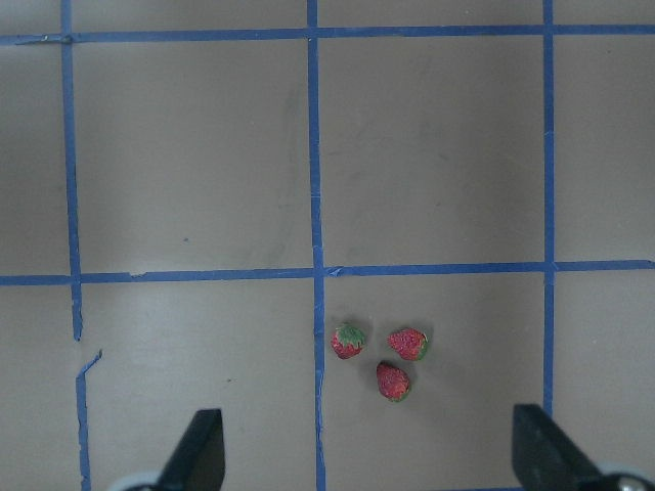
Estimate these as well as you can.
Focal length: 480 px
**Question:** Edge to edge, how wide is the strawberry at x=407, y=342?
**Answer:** 0.034 m

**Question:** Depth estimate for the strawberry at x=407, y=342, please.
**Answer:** 0.463 m

